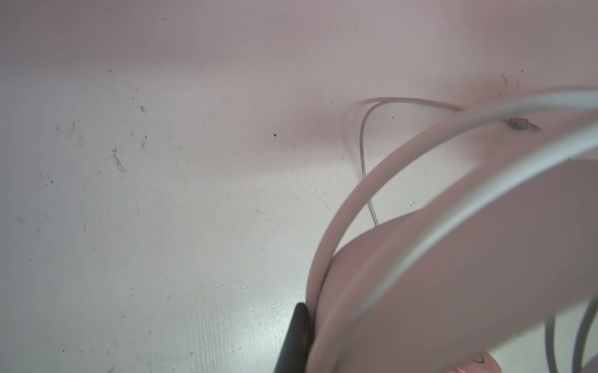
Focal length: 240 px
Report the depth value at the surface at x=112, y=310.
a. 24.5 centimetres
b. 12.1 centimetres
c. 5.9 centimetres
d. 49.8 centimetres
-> a
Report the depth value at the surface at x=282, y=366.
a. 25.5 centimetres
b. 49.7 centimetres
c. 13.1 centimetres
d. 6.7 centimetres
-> d
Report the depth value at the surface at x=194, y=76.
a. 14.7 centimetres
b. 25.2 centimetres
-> b
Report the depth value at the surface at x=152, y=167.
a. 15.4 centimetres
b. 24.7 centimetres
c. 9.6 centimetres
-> b
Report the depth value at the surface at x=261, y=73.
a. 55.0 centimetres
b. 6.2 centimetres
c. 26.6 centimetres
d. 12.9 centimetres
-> c
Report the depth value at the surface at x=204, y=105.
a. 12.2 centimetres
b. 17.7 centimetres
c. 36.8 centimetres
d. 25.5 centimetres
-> d
